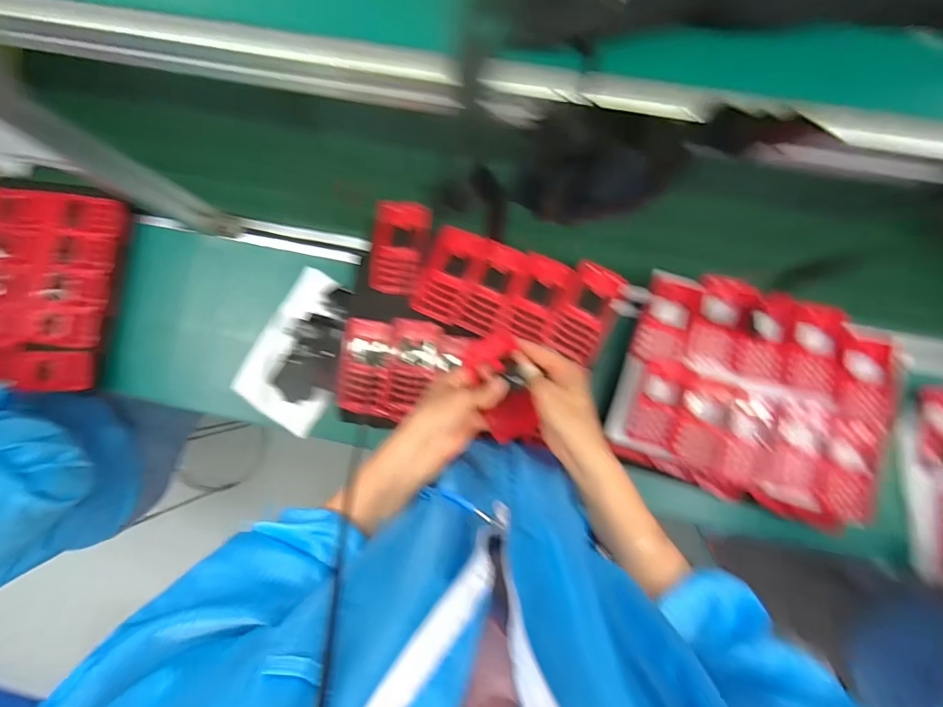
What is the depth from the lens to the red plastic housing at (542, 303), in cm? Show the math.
Edge pixels: (549, 257), (518, 340)
True span parallel to the image plane ≈ 11.7 cm
Apparent span = √((549 − 518)² + (340 − 257)²) = 89 px
Focal length ≈ 450 px
Depth = focal length × true span ÷ apparent span = 450 × 11.7 ÷ 89 = 59.2 cm
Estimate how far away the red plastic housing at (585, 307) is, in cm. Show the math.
Edge pixels: (606, 268), (565, 356)
True span parallel to the image plane ≈ 12.8 cm
Apparent span = √((606 − 565)² + (356 − 268)²) = 97 px
Depth = focal length × true span ÷ apparent span = 450 × 12.8 ÷ 97 = 59.4 cm
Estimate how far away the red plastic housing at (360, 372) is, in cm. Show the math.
Edge pixels: (372, 320), (358, 416)
True span parallel to the image plane ≈ 13.3 cm
Apparent span = √((372 − 358)² + (416 − 320)²) = 97 px
Depth = focal length × true span ÷ apparent span = 450 × 13.3 ÷ 97 = 61.7 cm
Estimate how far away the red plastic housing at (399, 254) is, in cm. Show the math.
Edge pixels: (405, 201), (393, 295)
True span parallel to the image plane ≈ 12.9 cm
Apparent span = √((405 − 393)² + (295 − 201)²) = 95 px
Depth = focal length × true span ÷ apparent span = 450 × 12.9 ÷ 95 = 61.1 cm
